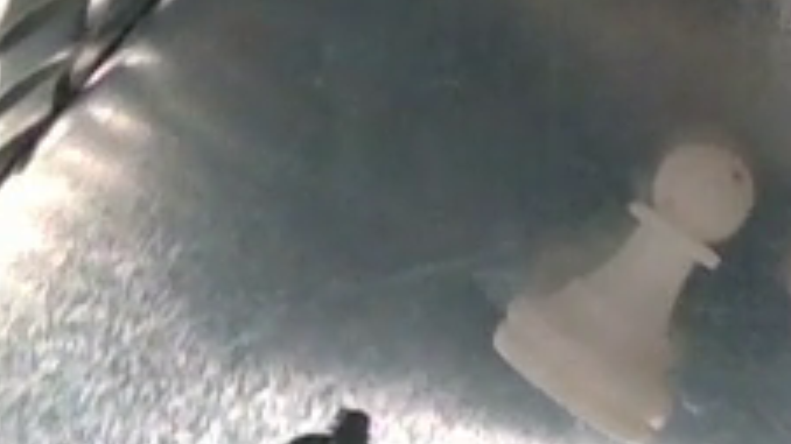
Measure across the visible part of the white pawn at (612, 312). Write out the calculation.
True size ≈ 2.5 cm
Endpoints: (565, 408), (696, 146)
Size in the image = √((696 - 565)² + (408 - 146)²) = 293 px
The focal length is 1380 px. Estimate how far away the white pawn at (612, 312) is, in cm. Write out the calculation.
Distance from the camera = focal length · true size / size in the image = 1380 · 2.5 / 293 = 11.8 cm
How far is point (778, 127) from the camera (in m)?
0.121
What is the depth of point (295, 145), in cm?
12.4
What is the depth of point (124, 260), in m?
0.125
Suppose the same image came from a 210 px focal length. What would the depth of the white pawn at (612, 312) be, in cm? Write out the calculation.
Distance from the camera = focal length · true size / size in the image = 210 · 2.5 / 293 = 1.8 cm
